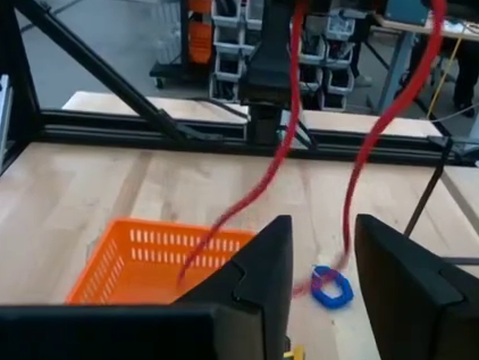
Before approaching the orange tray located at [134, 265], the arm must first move 17.8 cm left and 18.6 cm down.
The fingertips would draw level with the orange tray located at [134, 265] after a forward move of 23.9 cm.
